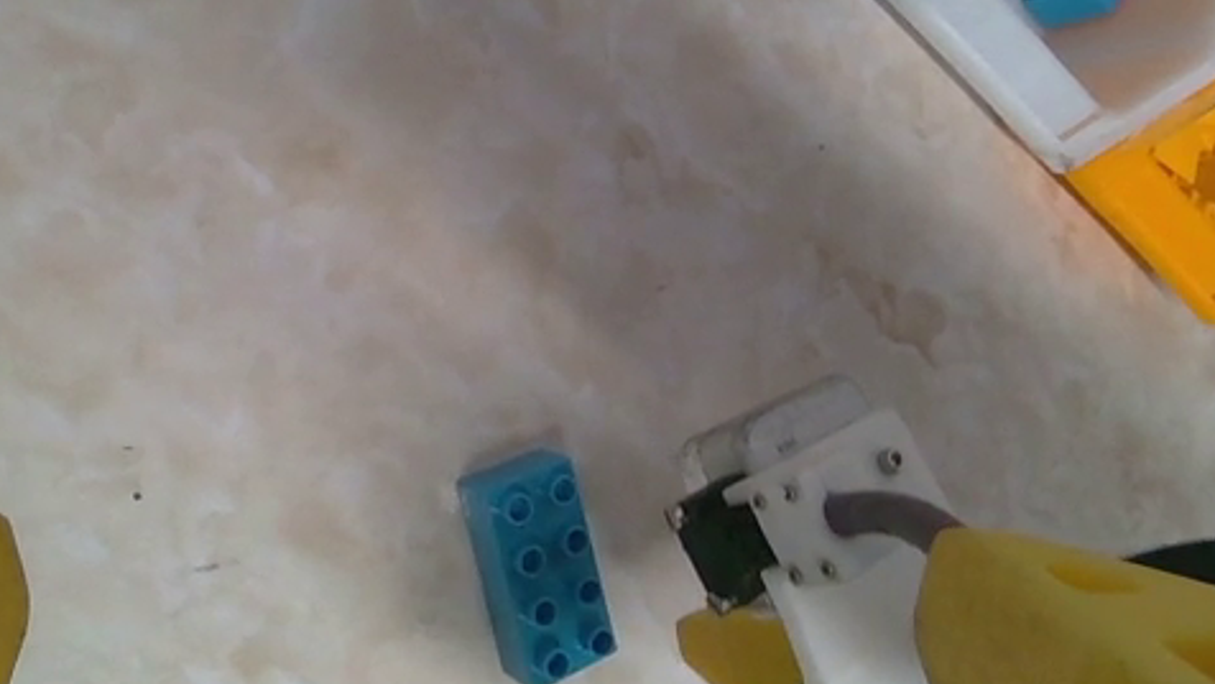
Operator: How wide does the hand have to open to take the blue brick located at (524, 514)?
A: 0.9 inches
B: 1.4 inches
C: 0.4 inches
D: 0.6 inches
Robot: B
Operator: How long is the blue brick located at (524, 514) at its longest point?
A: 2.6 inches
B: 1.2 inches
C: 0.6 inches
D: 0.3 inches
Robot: A
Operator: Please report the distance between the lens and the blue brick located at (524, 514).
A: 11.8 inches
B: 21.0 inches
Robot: A
